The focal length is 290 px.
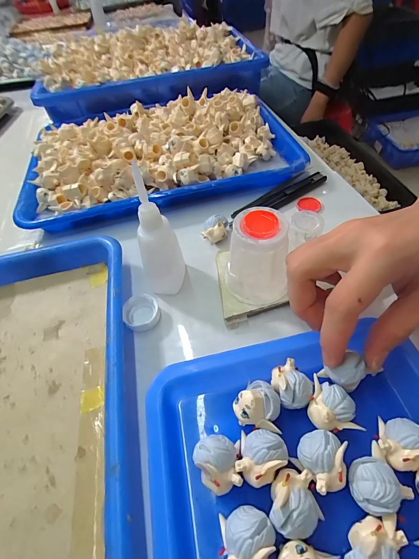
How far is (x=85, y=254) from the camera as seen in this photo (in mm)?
278

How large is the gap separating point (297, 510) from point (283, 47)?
3.995 ft

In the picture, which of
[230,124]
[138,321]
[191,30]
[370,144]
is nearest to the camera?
[138,321]

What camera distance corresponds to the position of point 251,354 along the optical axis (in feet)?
0.63

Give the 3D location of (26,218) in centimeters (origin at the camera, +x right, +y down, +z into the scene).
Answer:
(-19.2, -6.4, 30.8)

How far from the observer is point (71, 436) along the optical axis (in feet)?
0.63

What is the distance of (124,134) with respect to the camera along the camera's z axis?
37.1 cm

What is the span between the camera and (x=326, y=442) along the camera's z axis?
15.6 centimetres

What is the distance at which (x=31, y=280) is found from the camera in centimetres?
27.7

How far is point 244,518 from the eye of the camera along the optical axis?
0.14m

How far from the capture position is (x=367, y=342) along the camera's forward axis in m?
0.17

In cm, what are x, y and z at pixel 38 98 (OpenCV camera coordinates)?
(-24.9, -26.3, 42.4)

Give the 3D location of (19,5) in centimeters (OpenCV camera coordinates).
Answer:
(-66.1, -95.2, 101.1)

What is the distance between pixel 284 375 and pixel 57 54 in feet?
1.99

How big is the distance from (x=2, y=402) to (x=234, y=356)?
16.9 cm

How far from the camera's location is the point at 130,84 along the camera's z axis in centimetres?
43.2

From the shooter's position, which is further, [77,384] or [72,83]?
[72,83]

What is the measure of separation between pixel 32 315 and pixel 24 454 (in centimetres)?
11.2

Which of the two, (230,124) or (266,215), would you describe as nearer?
(266,215)

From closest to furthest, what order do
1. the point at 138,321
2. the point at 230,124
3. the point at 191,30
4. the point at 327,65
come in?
the point at 138,321
the point at 230,124
the point at 191,30
the point at 327,65

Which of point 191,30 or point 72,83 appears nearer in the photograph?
point 72,83

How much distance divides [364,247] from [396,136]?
2064mm

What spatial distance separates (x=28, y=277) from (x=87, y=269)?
55 mm
